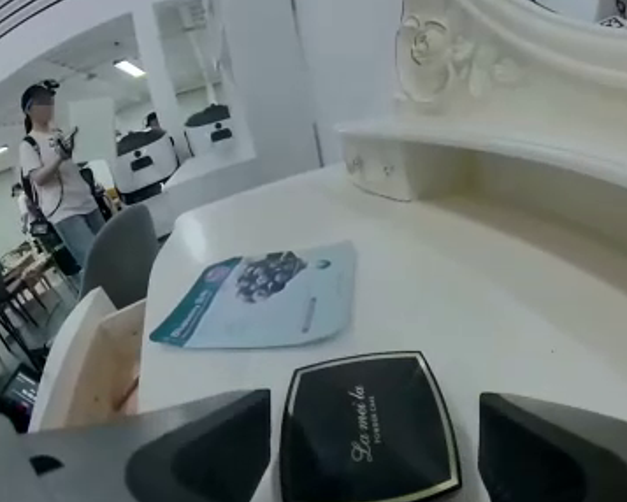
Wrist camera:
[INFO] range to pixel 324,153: 102.6 cm
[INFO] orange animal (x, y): no orange animal in this image
